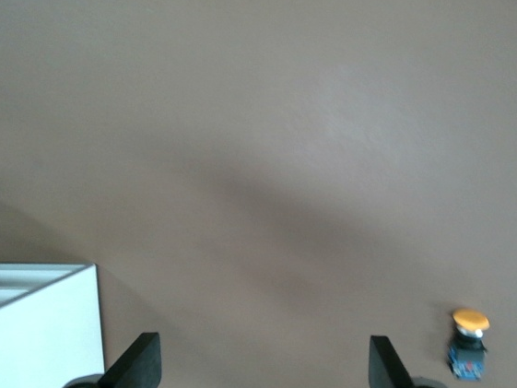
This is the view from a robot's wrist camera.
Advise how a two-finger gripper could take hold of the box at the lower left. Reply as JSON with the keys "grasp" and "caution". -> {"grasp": "pinch one upright wall near its top edge, with a finger on each side", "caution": "move the camera to see the whole box first, since part of it is out of view"}
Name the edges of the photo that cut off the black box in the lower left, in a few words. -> Left and bottom, but the box is white.
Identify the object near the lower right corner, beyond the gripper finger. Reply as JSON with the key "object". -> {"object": "push button with an orange cap"}
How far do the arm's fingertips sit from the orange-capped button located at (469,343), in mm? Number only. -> 368
